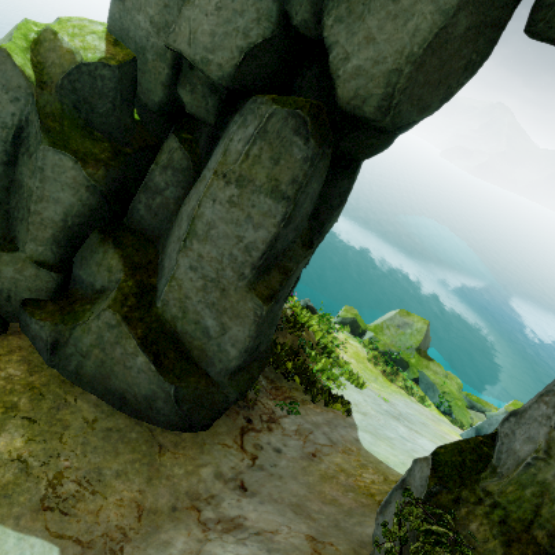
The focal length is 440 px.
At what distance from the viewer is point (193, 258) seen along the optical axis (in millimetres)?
8805

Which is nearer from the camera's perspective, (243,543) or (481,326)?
(243,543)

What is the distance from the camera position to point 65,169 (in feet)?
28.4

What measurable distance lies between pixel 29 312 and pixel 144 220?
326cm

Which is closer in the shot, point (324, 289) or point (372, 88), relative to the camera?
point (372, 88)

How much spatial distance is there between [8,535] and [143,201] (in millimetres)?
6690

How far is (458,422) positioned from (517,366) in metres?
59.5

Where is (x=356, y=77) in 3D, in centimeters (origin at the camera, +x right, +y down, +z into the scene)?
(126, -330, 715)

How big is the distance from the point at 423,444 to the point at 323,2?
1078 cm

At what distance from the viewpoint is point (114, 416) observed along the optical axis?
8.81m

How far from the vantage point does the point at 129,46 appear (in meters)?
9.48

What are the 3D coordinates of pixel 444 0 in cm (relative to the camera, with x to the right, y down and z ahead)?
(236, -399, 630)

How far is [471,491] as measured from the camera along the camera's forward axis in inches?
196

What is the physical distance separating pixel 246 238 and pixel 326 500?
16.1ft

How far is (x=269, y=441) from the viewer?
385 inches

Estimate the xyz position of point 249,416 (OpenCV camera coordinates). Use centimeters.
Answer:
(-71, 311, 1027)

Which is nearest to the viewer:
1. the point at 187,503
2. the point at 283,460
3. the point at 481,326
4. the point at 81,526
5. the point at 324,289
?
the point at 81,526

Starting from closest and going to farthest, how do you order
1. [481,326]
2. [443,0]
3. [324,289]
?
1. [443,0]
2. [324,289]
3. [481,326]

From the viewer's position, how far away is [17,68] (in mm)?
7931

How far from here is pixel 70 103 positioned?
9.01m

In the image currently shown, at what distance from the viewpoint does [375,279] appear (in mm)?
81438

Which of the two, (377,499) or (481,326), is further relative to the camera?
(481,326)

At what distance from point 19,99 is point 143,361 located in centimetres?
593
